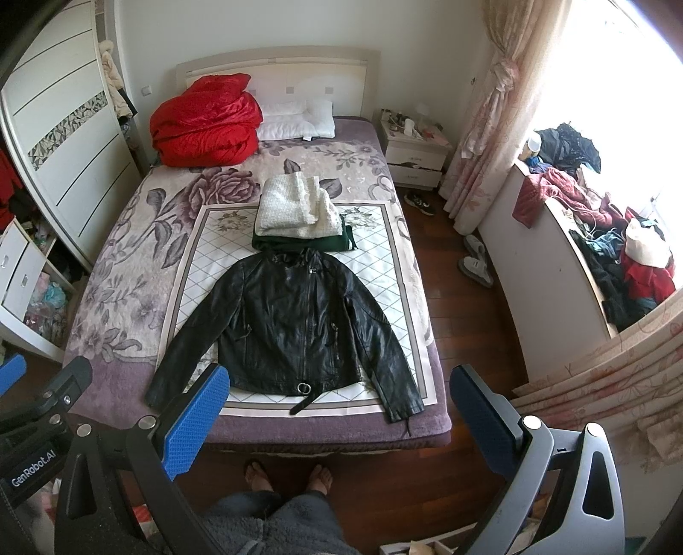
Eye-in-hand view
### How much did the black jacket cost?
Can't tell from the photo.

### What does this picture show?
A bedroom seen from above a robotic gripper, with a black jacket and folded clothes laid out on a bed, a bundled red quilt near the headboard, and more clothes piled by the window.

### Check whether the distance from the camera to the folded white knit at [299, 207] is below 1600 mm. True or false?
true

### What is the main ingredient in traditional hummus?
Chickpeas.

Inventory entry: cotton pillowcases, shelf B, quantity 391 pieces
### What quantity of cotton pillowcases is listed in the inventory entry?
The entry lists 391 pieces.

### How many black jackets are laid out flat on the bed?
There is one black jacket laid out flat.

